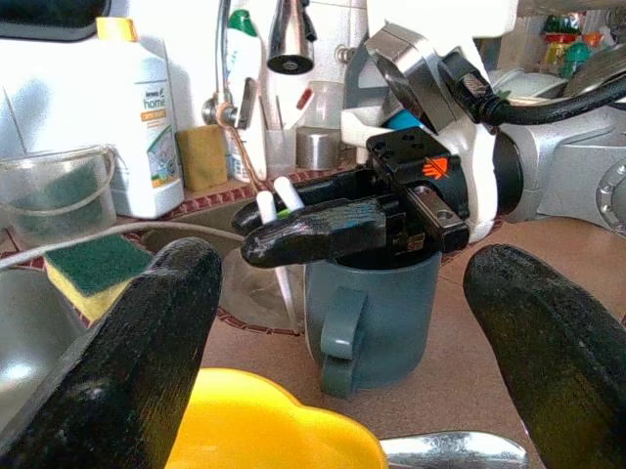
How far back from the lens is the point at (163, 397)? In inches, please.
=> ~2.7 in.
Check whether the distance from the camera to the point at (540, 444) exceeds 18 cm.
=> No.
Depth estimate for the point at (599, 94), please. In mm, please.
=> ~124 mm.
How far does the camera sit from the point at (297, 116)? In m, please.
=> ~0.670 m.
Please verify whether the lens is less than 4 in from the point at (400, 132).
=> No.
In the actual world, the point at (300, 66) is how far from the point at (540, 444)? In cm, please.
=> ~41.4 cm.
